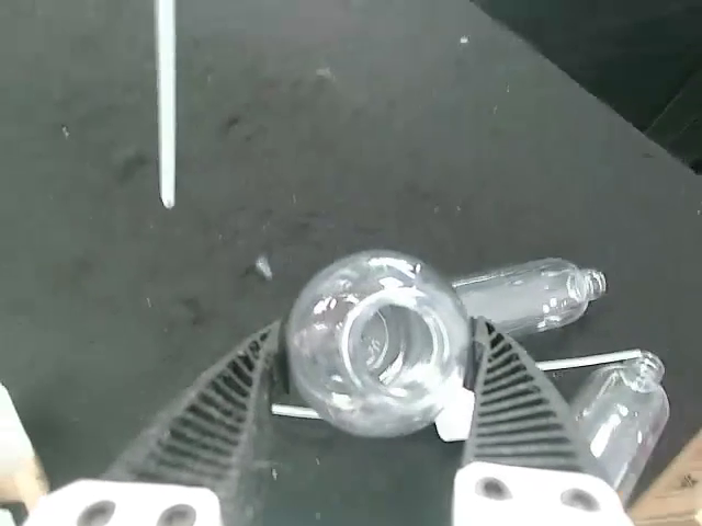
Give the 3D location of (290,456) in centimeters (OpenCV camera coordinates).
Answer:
(-2.8, 9.9, 24.9)

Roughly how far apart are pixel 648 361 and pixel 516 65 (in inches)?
10.57

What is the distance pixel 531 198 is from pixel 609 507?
31.2 cm

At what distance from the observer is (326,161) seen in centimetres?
34.8

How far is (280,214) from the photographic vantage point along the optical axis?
12.59 inches

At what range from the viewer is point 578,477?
0.253 feet

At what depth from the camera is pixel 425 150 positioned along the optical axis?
0.366 meters

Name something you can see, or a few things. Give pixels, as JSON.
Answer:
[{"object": "bottle", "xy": [362, 319]}]

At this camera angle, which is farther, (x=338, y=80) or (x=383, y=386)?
(x=338, y=80)

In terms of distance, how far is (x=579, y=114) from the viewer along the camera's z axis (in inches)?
16.20

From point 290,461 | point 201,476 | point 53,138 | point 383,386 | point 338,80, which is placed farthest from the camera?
point 338,80

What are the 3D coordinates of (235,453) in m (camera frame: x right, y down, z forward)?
(-0.020, 0.035, 0.089)

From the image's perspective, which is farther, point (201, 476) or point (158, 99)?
point (158, 99)

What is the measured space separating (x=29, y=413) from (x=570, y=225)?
0.345 meters

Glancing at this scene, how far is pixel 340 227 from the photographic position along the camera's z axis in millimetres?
322

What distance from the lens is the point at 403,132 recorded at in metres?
0.373

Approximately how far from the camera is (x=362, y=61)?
1.327ft

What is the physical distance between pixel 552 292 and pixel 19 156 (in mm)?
342
